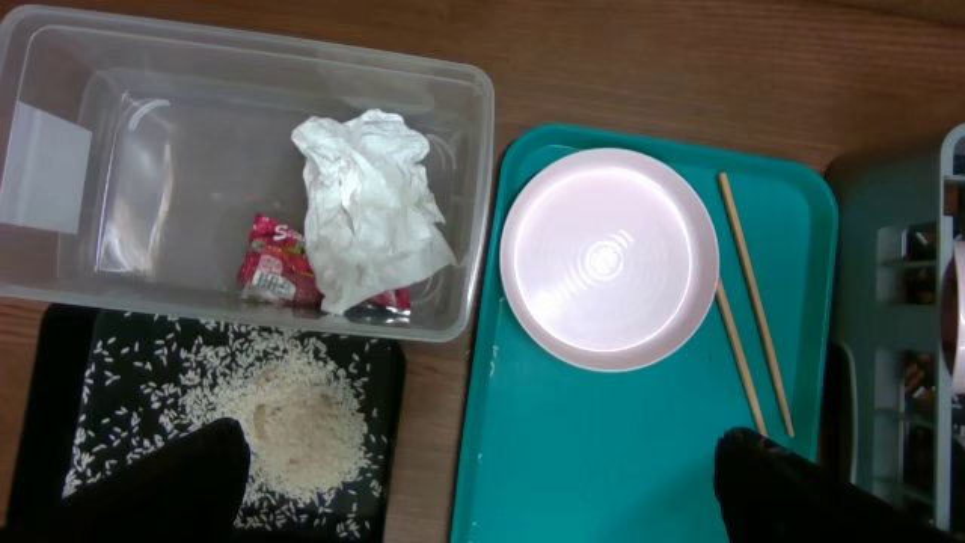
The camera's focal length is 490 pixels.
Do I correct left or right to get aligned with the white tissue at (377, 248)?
Left
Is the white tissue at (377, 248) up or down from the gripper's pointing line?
Down
